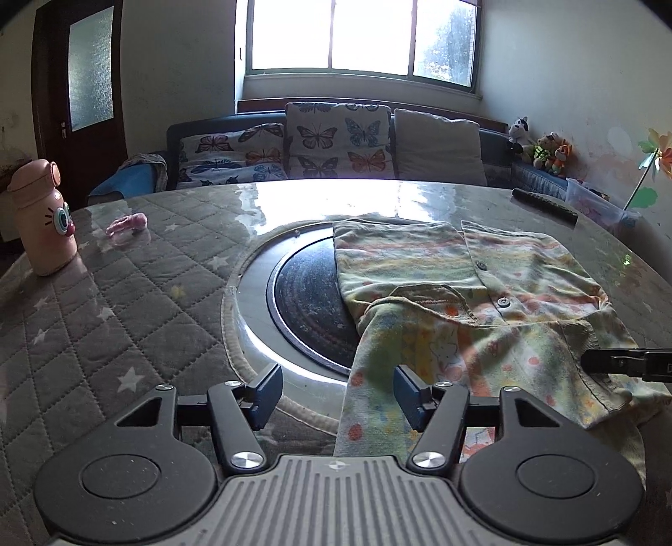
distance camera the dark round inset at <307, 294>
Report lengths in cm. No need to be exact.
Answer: About 28 centimeters.
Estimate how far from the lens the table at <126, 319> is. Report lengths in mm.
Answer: About 233 millimeters.
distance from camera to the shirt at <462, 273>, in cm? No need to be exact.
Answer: About 32 centimeters.
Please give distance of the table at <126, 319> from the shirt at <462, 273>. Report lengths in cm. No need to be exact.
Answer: About 34 centimeters.
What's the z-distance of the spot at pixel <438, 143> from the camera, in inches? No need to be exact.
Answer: About 66 inches.
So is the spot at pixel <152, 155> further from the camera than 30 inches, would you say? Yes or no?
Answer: Yes.
